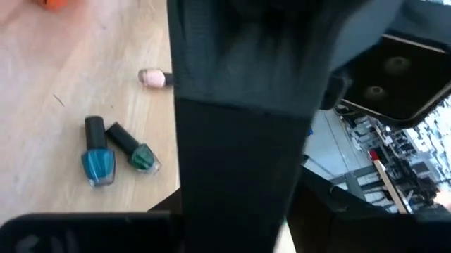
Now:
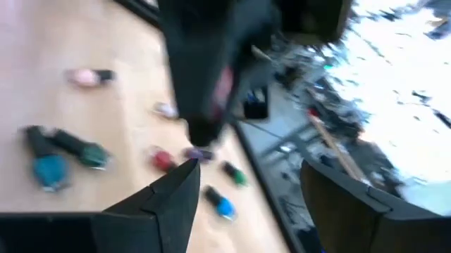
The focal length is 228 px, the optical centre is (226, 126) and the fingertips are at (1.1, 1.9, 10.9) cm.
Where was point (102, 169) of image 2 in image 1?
[145, 172]
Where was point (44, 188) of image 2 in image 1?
[90, 181]
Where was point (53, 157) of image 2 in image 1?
[104, 152]
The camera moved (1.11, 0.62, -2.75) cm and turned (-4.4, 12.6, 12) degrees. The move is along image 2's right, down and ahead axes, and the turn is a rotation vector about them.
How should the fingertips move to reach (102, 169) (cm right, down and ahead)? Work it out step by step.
In image 1: (145, 172)
Lens distortion: small
Corrected for the turn = (145, 172) rotated by (4.4, -12.6, -12) degrees = (96, 181)
Parallax in y = 181 - 169 = 12 px
Pixels from centre = 181 - 126 = 55 px
Depth = (focal length * move down - pixels from centre * move ahead) / parallax = (228 * 0.62 - 55 * (-2.75)) / 12 = (141.36 - (-151.25)) / 12 = 292.61 / 12 = 24.4 cm
Right of the camera = (x - centre x) * depth / focal length = (102 - 226) * 24.4 / 228 = -13.3 cm
Down from the camera = (y - centre y) * depth / focal length = (169 - 126) * 24.4 / 228 = 4.6 cm
From the fingertips = (right, down, depth) - fingertips = (-13.3, 4.6, 24.4) - (1.1, 1.9, 10.9) = (-14.4, 2.7, 13.5) cm
Between the fingers? no
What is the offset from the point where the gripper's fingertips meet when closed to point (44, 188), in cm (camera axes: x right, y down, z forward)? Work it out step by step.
In image 1: (90, 181)
Lens distortion: small
Corrected for the turn = (90, 181) rotated by (4.4, -12.6, -12) degrees = (31, 207)
Parallax in y = 207 - 188 = 19 px
Pixels from centre = 207 - 126 = 81 px
Depth = (focal length * move down - pixels from centre * move ahead) / parallax = (228 * 0.62 - 81 * (-2.75)) / 19 = (141.36 - (-222.75)) / 19 = 364.11 / 19 = 19.2 cm
Right of the camera ≈ -15.5 cm
Down from the camera ≈ 5.3 cm
From the fingertips = (right, down, depth) - fingertips = (-15.5, 5.3, 19.2) - (1.1, 1.9, 10.9) = (-16.6, 3.4, 8.3) cm
Between the fingers? no
